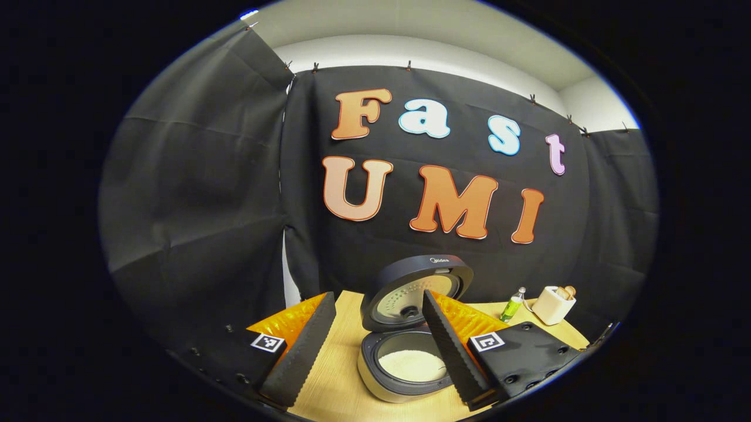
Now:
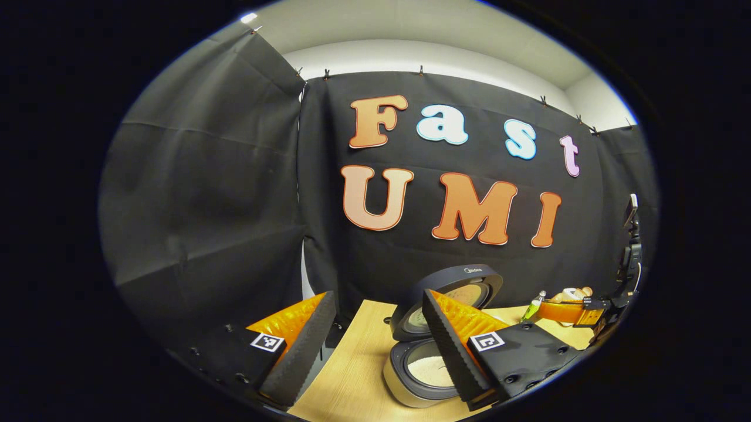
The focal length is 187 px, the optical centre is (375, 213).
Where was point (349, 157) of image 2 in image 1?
[331, 148]
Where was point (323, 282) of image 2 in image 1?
[304, 272]
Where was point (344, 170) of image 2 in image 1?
[325, 160]
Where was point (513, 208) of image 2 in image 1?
[492, 203]
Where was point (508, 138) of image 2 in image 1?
[491, 134]
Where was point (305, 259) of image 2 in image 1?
[286, 248]
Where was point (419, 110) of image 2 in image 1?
[402, 103]
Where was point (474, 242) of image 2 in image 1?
[453, 235]
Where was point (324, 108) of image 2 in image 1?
[310, 100]
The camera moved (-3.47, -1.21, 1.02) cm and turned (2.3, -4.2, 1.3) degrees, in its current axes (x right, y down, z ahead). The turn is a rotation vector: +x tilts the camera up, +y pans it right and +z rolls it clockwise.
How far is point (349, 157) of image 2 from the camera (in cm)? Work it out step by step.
In image 1: (331, 148)
Lens distortion: too large to triangulate
Depth by eye: about 85.5 cm
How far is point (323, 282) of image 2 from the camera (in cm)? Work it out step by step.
In image 1: (304, 272)
Lens distortion: too large to triangulate
Depth by eye: about 100.1 cm
